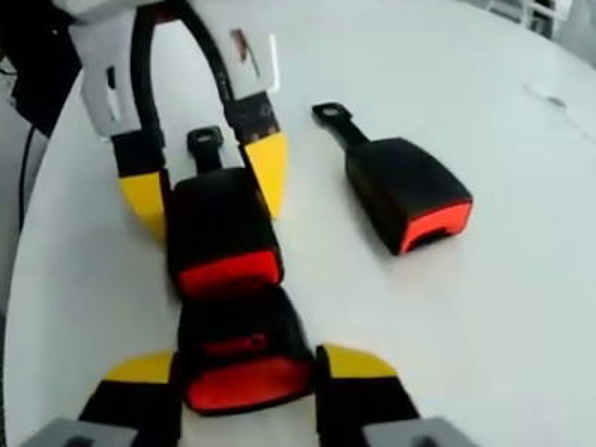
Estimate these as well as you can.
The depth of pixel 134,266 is 16.1 cm.
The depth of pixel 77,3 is 6.8 cm.
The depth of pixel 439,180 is 15.8 cm.
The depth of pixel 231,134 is 24.2 cm.
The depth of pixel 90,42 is 10.3 cm.
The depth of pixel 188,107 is 28.0 cm.
